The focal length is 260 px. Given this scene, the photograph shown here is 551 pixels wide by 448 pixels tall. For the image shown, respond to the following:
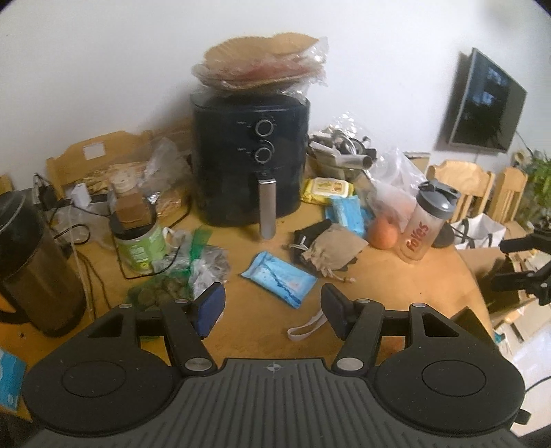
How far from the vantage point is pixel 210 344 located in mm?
366

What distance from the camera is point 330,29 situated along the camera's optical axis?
62.3 cm

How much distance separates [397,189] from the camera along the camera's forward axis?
0.568 meters

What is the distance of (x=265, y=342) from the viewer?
0.377m

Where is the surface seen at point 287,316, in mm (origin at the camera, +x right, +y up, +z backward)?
(23, -148, -414)

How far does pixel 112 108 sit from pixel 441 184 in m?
0.868

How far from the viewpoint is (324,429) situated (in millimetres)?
36

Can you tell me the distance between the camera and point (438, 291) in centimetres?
45.9

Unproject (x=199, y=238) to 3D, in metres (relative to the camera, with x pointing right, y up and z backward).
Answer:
(-0.149, -0.020, -0.503)

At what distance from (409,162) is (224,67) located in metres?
0.513

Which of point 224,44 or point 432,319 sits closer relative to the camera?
point 432,319

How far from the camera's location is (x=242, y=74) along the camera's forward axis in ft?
1.085

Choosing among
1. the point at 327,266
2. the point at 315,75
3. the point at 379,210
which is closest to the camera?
the point at 315,75

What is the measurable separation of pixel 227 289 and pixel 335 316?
0.362 m

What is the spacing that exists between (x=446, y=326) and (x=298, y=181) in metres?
0.504

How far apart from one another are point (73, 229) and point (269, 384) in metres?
0.645

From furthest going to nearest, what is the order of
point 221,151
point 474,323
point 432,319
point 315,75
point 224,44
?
point 221,151, point 315,75, point 224,44, point 474,323, point 432,319

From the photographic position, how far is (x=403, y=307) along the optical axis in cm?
43.2

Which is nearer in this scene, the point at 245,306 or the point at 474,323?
the point at 474,323

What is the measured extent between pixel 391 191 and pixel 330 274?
0.276m

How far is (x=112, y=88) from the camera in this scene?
0.550 meters

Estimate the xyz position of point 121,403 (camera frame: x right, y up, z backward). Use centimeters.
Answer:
(-3.2, -3.6, -3.7)

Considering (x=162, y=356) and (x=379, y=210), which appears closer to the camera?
(x=162, y=356)
